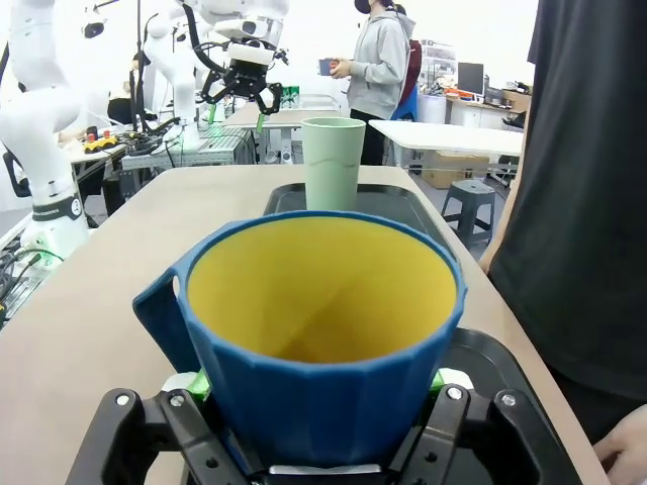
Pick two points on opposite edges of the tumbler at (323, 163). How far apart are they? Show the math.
Physical size ≈ 7.5 cm
Endpoints: (303, 163), (359, 163)
Size in pixels = 359 - 303 = 56 px
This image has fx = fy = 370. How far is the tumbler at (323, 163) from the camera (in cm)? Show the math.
Distance from the camera = focal length · physical size / size in pixels = 370 · 7.5 / 56 = 49.6 cm
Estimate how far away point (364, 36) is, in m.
1.808
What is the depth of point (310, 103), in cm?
219.6
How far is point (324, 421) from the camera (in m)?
0.071
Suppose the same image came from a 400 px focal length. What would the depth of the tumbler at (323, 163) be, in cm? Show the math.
Distance from the camera = focal length · physical size / size in pixels = 400 · 7.5 / 56 = 53.6 cm
